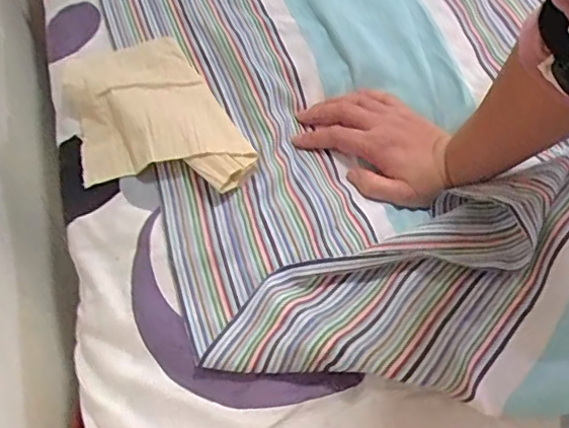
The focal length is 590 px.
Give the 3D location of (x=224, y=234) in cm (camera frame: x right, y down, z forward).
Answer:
(-4.6, 1.6, 44.6)

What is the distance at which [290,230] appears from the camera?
462 mm

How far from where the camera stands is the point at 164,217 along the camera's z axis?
0.459 m

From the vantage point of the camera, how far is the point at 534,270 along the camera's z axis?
15.96 inches

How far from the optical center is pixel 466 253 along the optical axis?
0.425 m

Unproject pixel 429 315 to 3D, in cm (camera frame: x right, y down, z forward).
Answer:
(9.7, 6.8, 39.4)

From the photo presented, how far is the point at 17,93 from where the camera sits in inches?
23.53

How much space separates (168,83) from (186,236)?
14.6 cm

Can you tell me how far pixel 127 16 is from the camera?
1.988 ft

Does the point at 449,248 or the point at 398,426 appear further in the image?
the point at 449,248

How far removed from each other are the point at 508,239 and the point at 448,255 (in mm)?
47

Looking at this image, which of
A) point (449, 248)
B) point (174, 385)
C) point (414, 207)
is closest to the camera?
point (174, 385)

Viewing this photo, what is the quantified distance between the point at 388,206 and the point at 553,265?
128mm

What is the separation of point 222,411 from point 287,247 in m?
0.136

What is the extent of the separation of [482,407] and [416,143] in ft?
0.705

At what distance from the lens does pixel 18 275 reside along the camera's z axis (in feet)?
1.644

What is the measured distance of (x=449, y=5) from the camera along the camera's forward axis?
554 mm

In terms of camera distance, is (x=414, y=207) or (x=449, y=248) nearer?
(x=449, y=248)

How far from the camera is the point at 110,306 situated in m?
0.424

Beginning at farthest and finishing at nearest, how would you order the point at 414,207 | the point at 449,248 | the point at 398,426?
1. the point at 414,207
2. the point at 449,248
3. the point at 398,426

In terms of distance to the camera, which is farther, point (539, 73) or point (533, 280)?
point (533, 280)

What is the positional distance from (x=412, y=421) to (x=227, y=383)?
0.118 metres

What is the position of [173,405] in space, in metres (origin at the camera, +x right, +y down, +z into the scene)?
(-0.072, 0.123, 0.381)
